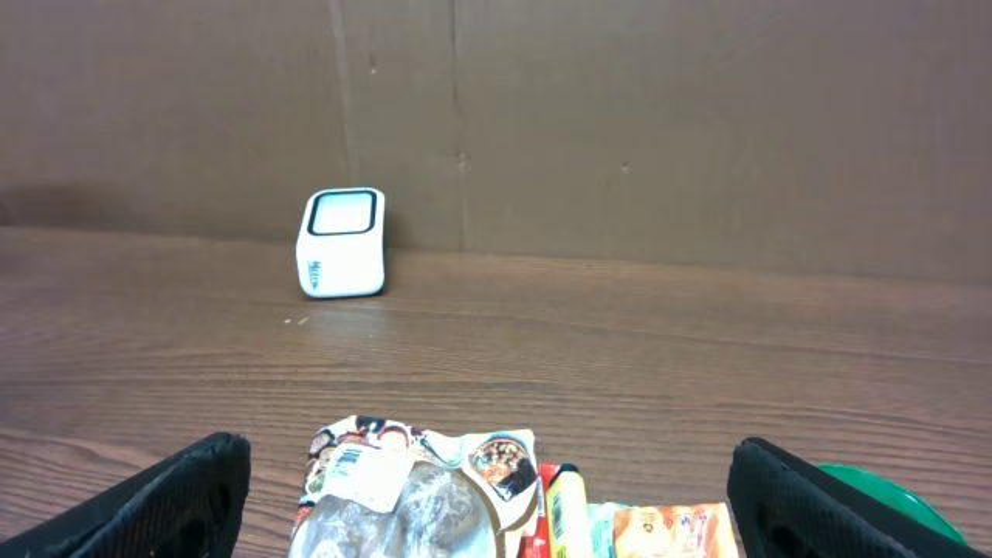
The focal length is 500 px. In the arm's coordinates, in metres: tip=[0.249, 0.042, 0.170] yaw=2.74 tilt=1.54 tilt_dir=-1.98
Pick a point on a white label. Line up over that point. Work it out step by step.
White label: pixel (369, 470)
Going straight down, the gripper lands: below the image
Gap right in the image ≈ -0.072 m
Gap up in the image ≈ 0.136 m
Image right, in the arm's axes = (cos(yaw), sin(yaw)) = (cos(2.74), sin(2.74)) = (-0.920, 0.391)
Image up, in the arm's axes = (-sin(yaw), cos(yaw)) = (-0.391, -0.920)
Move = gap right * image right + gap up * image up = -0.072 * (-0.920, 0.391) + 0.136 * (-0.391, -0.920) = (0.013, -0.153) m
New position = tip + move = (0.249, 0.042) + (0.013, -0.153) = (0.262, -0.111) m
Distance to move = sqrt(0.013^2 + (-0.153)^2) = 0.154 m
Lined up to begin with (within 0.02 m)? 0.154 >= 0.02, so no
